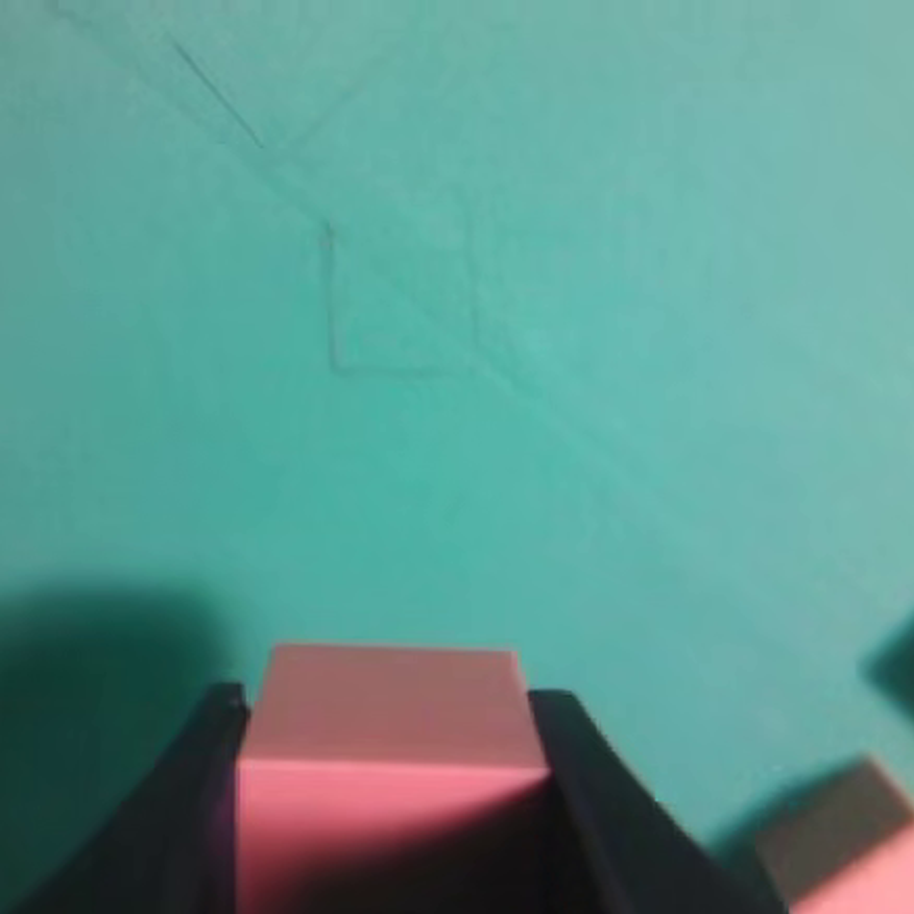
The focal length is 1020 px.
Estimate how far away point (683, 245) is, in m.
0.204
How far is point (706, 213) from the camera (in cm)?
20.3
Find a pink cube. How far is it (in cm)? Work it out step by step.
Pixel: (391, 794)
Endpoints: (236, 823), (541, 823)
Span in the image = 541 - 236 = 305 px
Actual span ~ 2.9 cm
Distance = focal length * actual span / span in the image = 1020 * 2.9 / 305 = 9.7 cm
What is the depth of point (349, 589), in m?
0.219
